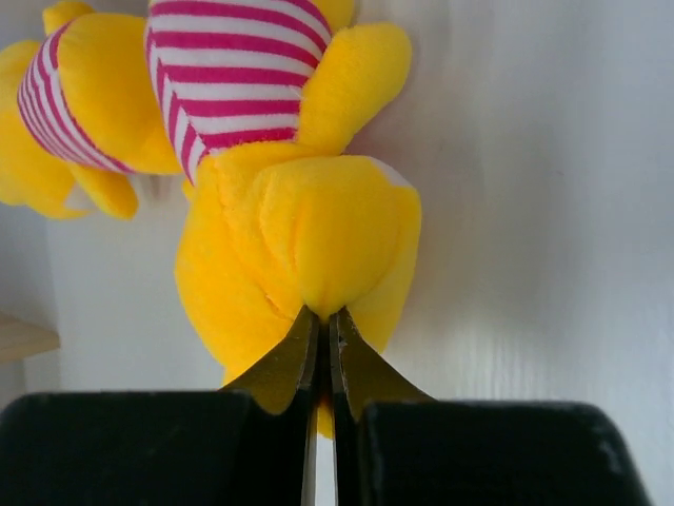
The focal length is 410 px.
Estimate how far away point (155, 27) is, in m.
0.15
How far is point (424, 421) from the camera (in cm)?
3.3
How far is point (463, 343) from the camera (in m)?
0.19
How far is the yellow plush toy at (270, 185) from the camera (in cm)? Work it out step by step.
Physical span ≈ 8.4 cm
Edge pixels: (190, 191), (401, 177)
Span in pixels = √((401 - 190)² + (191 - 177)²) = 211 px
Depth = focal length · physical span / span in pixels = 410 · 8.4 / 211 = 16.3 cm
